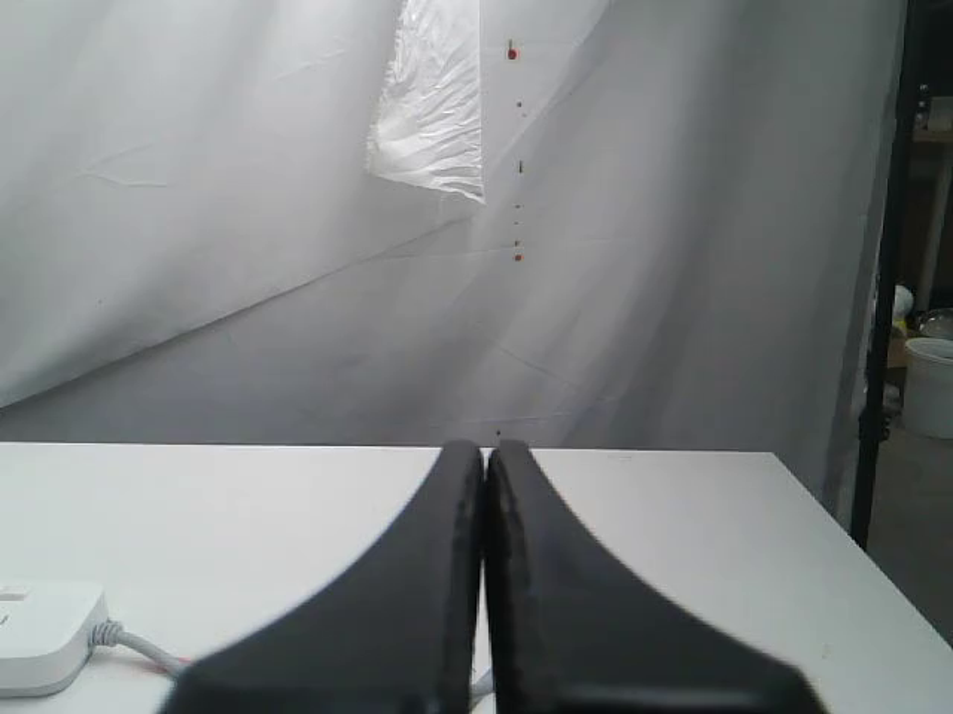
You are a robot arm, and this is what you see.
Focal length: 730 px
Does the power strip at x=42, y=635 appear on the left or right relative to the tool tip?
left
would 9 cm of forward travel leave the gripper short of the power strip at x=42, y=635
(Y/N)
Y.
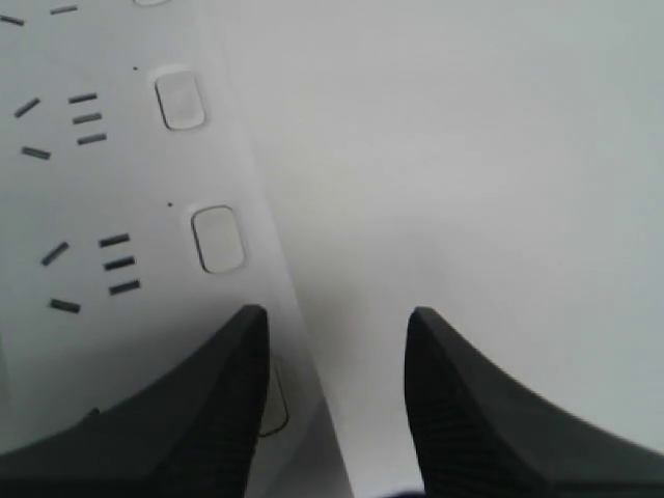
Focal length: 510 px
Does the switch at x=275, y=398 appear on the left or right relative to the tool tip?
left
